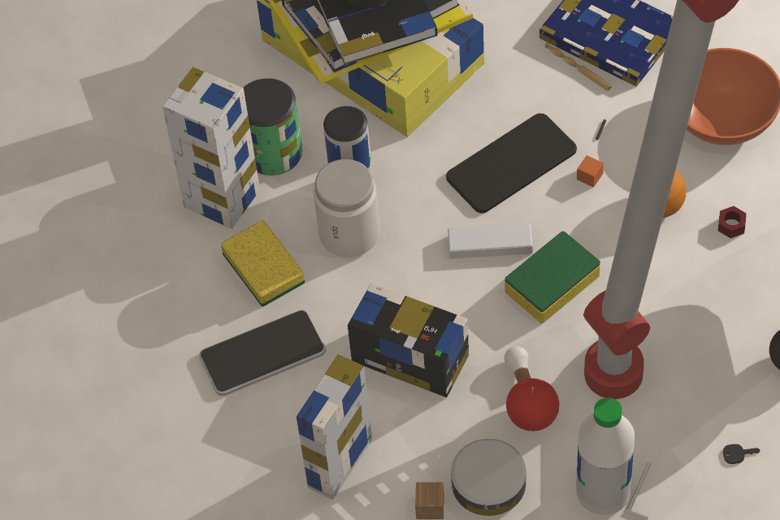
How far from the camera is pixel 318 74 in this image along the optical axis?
9.548 feet

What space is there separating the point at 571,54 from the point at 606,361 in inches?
19.71

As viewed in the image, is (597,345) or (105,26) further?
(105,26)

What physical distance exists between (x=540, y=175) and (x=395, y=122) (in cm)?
19.7

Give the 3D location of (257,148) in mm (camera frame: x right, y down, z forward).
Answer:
(-163, -137, 2893)

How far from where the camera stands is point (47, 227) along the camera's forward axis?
2.915 meters

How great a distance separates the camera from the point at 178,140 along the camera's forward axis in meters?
2.792

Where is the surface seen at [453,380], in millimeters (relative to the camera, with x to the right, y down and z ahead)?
(75, 141, 2754)

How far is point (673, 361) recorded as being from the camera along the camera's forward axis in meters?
2.764

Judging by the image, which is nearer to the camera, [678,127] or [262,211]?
[678,127]

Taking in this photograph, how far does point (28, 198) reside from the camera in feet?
9.646

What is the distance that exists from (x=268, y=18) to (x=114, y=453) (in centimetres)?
62.1

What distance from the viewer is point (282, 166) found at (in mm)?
2925

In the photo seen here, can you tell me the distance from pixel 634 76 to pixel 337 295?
18.99 inches

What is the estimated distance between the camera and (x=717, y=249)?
2848 mm

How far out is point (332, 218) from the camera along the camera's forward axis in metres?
2.798

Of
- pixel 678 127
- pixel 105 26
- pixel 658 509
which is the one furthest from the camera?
pixel 105 26
